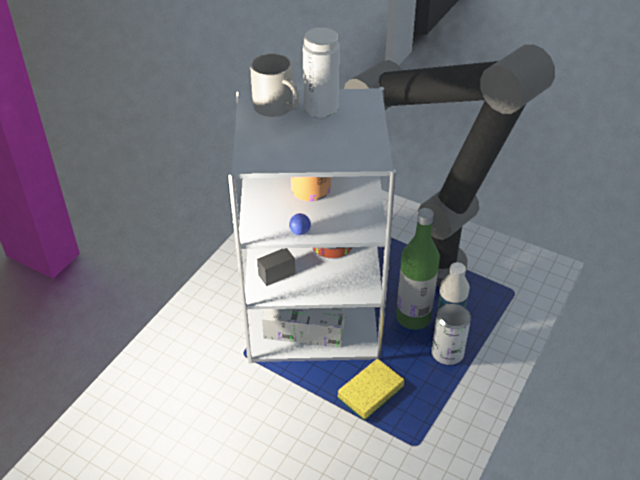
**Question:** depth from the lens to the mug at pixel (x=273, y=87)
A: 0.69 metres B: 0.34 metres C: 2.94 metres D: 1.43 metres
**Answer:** D

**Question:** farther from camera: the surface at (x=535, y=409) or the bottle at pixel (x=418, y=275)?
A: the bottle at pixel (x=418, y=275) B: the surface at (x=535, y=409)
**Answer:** B

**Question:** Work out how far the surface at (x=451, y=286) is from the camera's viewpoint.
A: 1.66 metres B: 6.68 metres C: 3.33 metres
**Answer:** A

